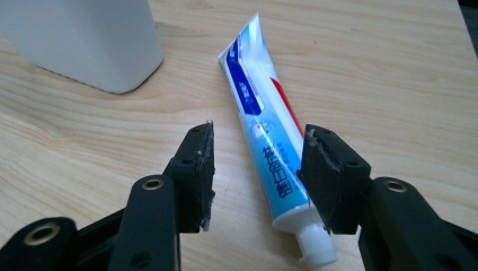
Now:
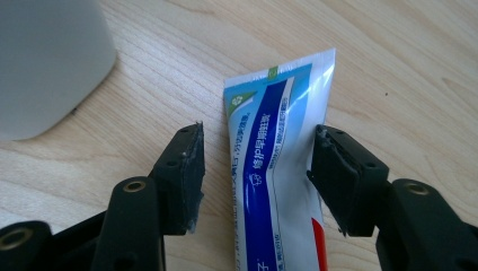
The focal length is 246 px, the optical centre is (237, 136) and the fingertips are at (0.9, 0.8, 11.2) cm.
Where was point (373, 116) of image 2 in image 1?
[310, 53]
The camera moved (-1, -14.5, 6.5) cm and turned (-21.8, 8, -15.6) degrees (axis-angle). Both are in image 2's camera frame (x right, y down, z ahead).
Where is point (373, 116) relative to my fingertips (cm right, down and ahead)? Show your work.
In image 1: (310, 53)
Lens distortion: small
With the camera's turn undone = (310, 53) rotated by (21.8, -8, 15.6) degrees = (322, -41)
Parallax in y = -41 - 116 = -157 px
Pixels from centre = -41 - 136 = -177 px
Depth = (focal length * move down - pixels from centre * move ahead) / parallax = (246 * (-14.5) - (-177) * 6.5) / (-157) = (-3567 - (-1150.5)) / (-157) = -2416.5 / (-157) = 15.4 cm
Right of the camera = (x - centre x) * depth / focal length = (373 - 237) * 15.4 / 246 = 8.5 cm
Down from the camera = (y - centre y) * depth / focal length = (116 - 136) * 15.4 / 246 = -1.3 cm
Offset = (right, down, depth) - fingertips = (8.5, -1.3, 15.4) - (0.9, 0.8, 11.2) = (7.6, -2.1, 4.2) cm
Between the fingers? no
